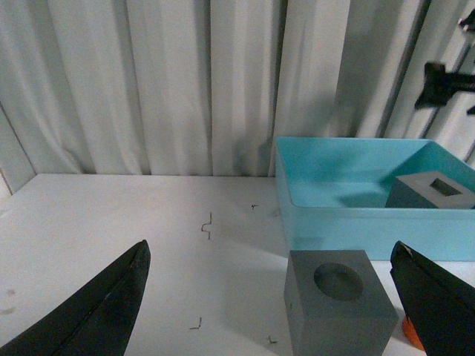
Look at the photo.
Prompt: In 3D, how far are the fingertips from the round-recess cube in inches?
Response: The round-recess cube is 8.8 inches away.

